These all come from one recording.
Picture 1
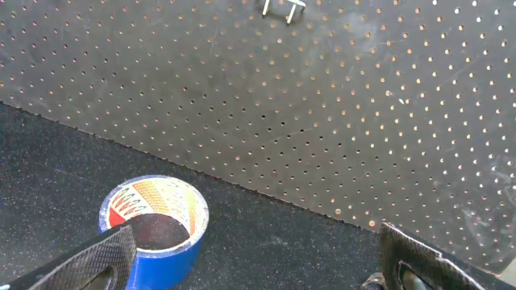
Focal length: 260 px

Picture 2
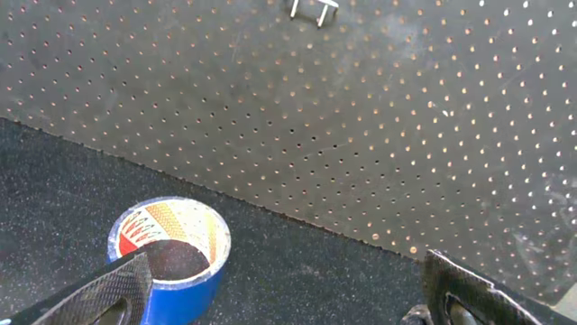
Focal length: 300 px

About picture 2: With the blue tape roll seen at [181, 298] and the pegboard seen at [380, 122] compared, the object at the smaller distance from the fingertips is the blue tape roll.
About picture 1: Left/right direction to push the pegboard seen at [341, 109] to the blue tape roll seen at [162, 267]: left.
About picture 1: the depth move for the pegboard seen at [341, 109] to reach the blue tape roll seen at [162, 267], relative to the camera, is closer
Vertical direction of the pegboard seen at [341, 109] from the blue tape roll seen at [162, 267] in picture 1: up
